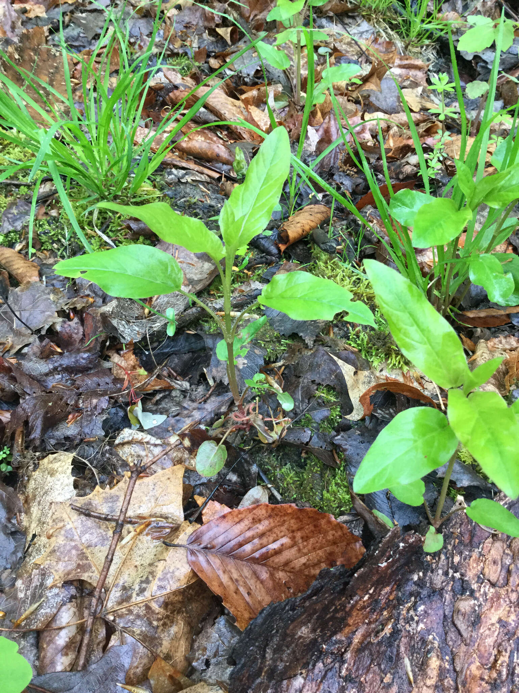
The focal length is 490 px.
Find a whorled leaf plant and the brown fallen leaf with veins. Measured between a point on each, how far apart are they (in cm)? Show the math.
Whorled leaf plant: at (235, 238), depth ≈ 25.5 cm
Brown fallen leaf with veins: at (136, 564), depth ≈ 28.7 cm
Gap in the image plane ≈ 19.4 cm
Depth gap = 28.7 - 25.5 = 3.2 cm
Total distance = sqrt(gap in the image plane^2 + depth gap^2) = sqrt(19.4^2 + 3.2^2) = 19.7 cm
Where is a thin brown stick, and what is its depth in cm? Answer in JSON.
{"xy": [106, 567], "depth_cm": 27.7}
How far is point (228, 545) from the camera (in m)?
0.284
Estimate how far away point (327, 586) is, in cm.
26.2
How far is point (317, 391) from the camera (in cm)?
35.5
